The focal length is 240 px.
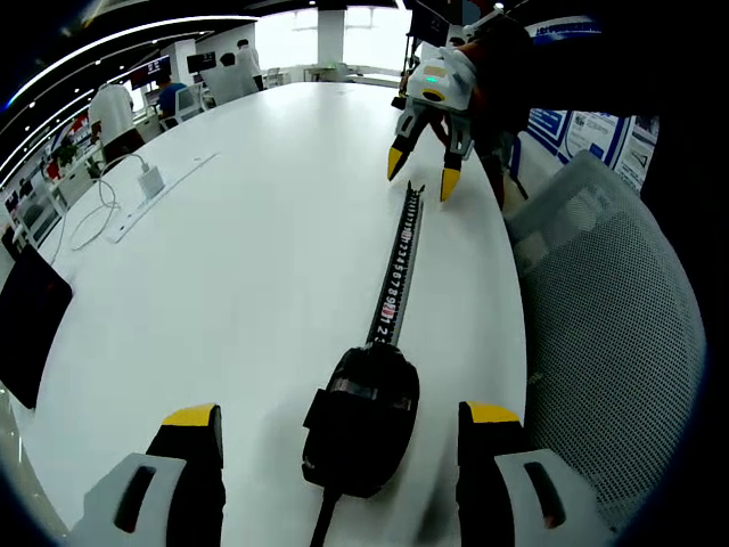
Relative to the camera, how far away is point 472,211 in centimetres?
32.5

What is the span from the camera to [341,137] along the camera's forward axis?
467 mm

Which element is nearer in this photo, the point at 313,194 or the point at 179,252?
the point at 179,252

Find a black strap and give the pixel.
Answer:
[325, 521]

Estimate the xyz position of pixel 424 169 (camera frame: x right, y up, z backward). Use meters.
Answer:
(0.134, 0.219, -0.394)

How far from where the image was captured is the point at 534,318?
0.24m

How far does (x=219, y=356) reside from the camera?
0.18 meters

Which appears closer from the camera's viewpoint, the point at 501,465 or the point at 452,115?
the point at 501,465

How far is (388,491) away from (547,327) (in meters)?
0.24

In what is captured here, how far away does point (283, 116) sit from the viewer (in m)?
0.59

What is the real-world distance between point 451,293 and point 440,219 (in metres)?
0.12

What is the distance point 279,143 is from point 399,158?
0.29 meters

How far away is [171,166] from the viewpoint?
1.313 feet

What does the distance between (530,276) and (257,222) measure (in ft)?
1.23

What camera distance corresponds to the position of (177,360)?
0.561 feet

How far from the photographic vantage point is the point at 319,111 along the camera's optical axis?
630mm

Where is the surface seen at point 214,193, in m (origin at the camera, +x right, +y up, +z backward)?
(-0.215, 0.150, -0.319)

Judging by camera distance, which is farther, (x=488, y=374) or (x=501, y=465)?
(x=488, y=374)
